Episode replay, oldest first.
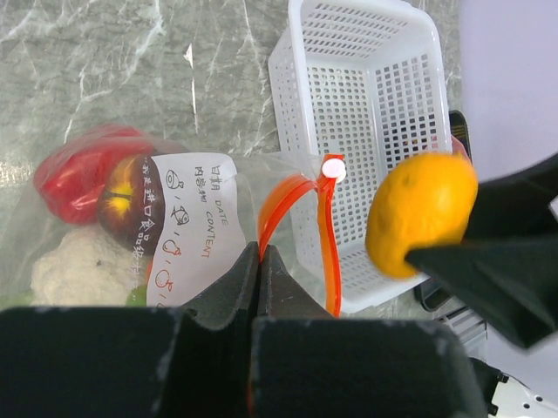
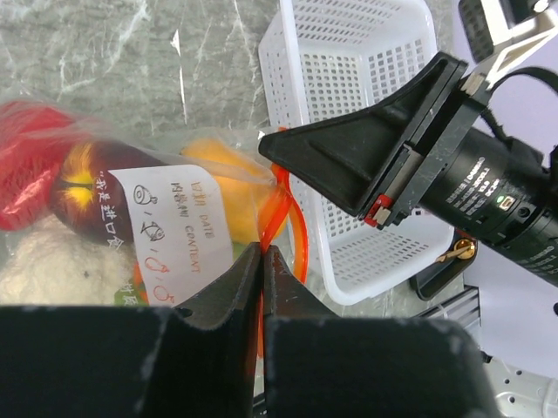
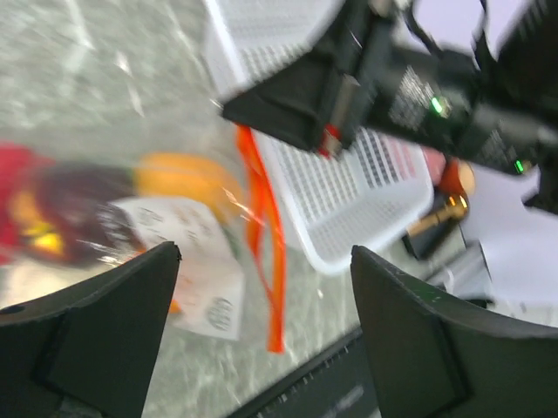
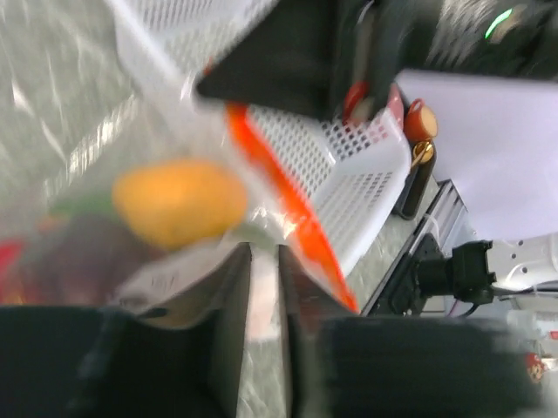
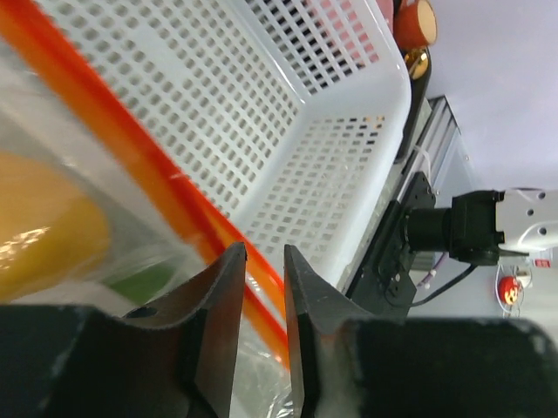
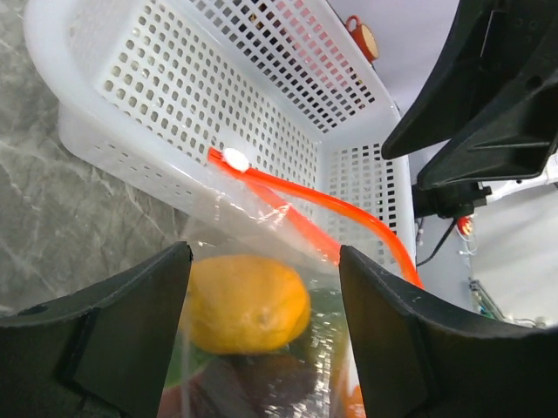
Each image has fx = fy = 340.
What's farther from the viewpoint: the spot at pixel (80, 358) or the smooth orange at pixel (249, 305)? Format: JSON {"value": "smooth orange at pixel (249, 305)"}
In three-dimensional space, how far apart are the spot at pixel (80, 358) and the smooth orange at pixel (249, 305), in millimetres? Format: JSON {"value_mm": 116}
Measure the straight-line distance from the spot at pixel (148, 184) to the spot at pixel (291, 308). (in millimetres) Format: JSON {"value_mm": 133}
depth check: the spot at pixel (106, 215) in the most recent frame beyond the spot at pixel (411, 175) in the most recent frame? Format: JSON {"value": false}
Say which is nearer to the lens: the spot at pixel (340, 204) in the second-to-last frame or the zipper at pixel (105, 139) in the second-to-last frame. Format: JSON {"value": "zipper at pixel (105, 139) in the second-to-last frame"}
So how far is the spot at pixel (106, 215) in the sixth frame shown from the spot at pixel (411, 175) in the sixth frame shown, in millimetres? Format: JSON {"value_mm": 610}
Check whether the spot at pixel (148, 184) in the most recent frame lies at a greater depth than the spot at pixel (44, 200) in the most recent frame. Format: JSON {"value": true}
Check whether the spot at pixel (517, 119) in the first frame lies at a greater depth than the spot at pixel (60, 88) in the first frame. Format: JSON {"value": true}
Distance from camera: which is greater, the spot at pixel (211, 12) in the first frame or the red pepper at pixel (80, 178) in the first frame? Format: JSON {"value": "spot at pixel (211, 12) in the first frame"}
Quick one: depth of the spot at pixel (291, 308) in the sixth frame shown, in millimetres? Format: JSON {"value_mm": 189}
